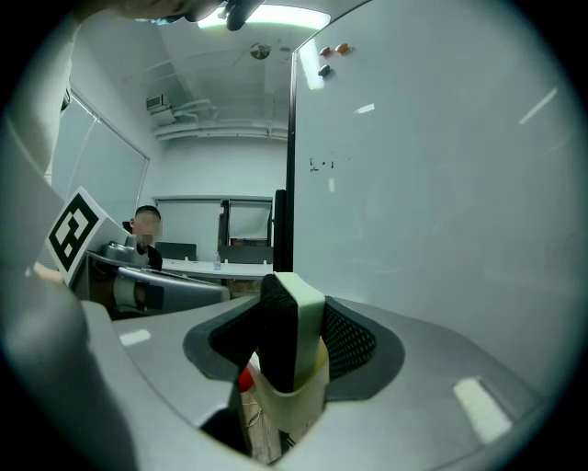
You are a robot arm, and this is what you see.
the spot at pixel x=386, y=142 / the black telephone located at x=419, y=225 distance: black telephone not found
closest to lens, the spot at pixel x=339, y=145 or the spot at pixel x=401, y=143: the spot at pixel x=401, y=143
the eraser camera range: 0.072 meters
